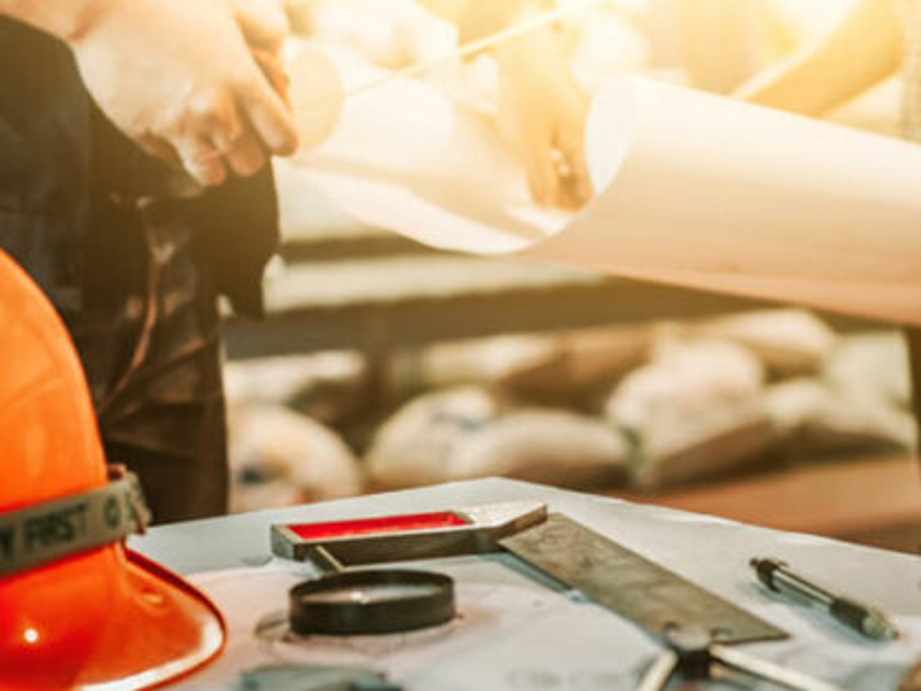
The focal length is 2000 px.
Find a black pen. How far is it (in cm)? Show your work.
Pixel: (824, 599)
Edges: (752, 564), (895, 636)
Span in pixels = sqrt((895 - 752)^2 + (636 - 564)^2) = 160 px
Real span: about 7.1 cm
Depth = focal length * real span / span in pixels = 2000 * 7.1 / 160 = 88.8 cm
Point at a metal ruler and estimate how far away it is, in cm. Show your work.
Pixel: (544, 555)
Edges: (274, 528), (782, 634)
Span in pixels = sqrt((782 - 274)^2 + (634 - 528)^2) = 519 px
Real span: about 25.8 cm
Depth = focal length * real span / span in pixels = 2000 * 25.8 / 519 = 99.4 cm
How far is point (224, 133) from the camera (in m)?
1.025
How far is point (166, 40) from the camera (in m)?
1.013
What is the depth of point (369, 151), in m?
1.248
